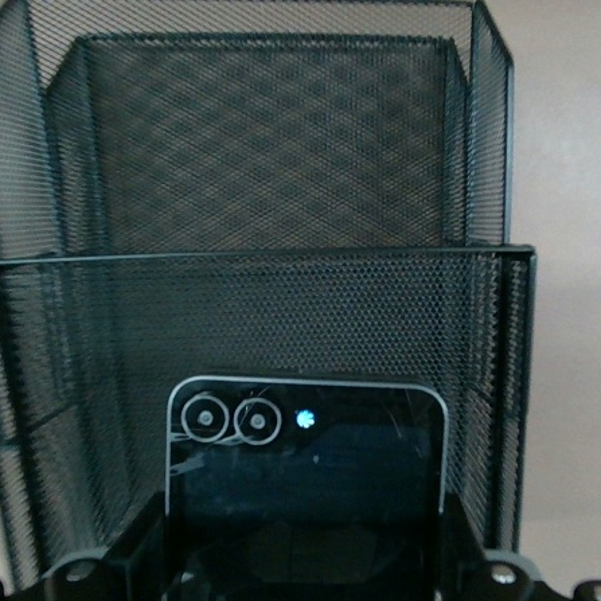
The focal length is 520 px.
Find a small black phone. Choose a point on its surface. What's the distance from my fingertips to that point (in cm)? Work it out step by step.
Where the fingertips would meet: at (310, 514), depth ≈ 16.4 cm
Small black phone: at (307, 483), depth ≈ 13.5 cm
Ahead = object depth - fingertip depth = 13.5 - 16.4 = -2.9 cm
Right of the fingertips ≈ 0.1 cm
Down from the fingertips ≈ -1.8 cm
Straight-line distance = √(ahead² + right² + down²) = √((-2.9)² + 0.1² + (-1.8)²) = 3.4 cm
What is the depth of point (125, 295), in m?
0.360
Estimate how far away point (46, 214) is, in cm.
28.3
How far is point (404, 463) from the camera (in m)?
0.135
